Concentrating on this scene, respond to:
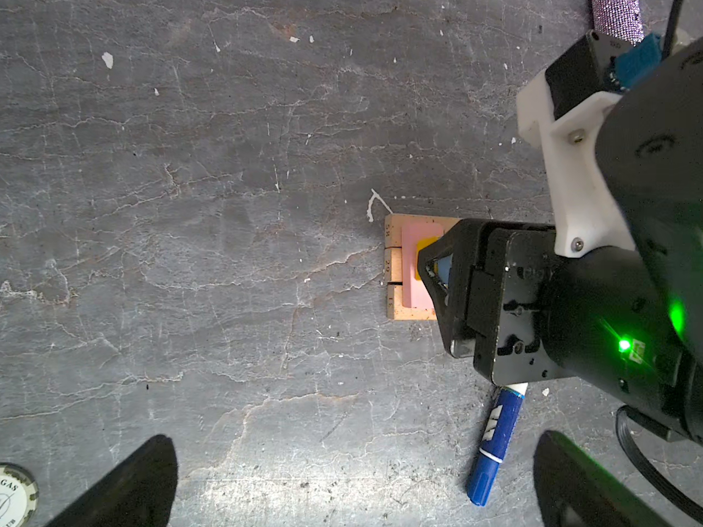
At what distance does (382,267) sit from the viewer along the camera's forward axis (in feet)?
0.972

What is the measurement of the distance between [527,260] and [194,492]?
24.3 centimetres

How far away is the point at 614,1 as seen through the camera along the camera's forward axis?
0.359m

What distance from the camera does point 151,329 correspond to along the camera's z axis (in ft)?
0.804

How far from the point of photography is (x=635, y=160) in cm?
8.0

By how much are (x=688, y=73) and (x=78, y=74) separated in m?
0.312

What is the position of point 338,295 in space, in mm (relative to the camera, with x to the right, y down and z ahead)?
(-10, 22, 284)

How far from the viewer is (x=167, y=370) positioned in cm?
24.7

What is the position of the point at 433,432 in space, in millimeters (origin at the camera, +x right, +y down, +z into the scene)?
(66, 126, 301)

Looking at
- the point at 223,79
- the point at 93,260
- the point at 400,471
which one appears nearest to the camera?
the point at 93,260

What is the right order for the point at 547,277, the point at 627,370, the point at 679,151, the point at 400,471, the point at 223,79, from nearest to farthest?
the point at 679,151
the point at 627,370
the point at 547,277
the point at 223,79
the point at 400,471

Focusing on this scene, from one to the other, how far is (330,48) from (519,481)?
0.375 meters

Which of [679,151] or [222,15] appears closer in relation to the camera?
[679,151]

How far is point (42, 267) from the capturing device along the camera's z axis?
0.229 meters

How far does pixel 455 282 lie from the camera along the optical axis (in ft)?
0.606

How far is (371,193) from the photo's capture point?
29.8cm

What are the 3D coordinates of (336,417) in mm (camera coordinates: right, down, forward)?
(-11, 106, 278)

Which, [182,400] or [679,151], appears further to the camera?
[182,400]

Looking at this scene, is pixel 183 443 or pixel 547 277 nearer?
pixel 547 277

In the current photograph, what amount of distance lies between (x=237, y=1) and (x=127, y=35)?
8.2 cm

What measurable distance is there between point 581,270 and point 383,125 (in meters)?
0.199

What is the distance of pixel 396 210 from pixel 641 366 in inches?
7.88

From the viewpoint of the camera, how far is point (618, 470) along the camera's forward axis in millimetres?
357
